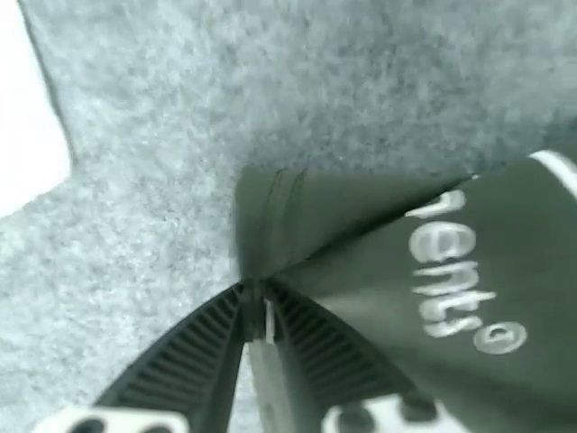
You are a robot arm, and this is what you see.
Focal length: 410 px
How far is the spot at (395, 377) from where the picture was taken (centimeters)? 8.7 centimeters
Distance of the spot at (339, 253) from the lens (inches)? 5.4 inches
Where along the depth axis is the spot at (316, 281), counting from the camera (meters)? 0.138 meters
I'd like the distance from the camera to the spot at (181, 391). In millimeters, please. 86 millimeters
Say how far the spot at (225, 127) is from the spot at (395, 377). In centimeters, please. 8.7 centimeters
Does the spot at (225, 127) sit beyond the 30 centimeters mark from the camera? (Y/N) N
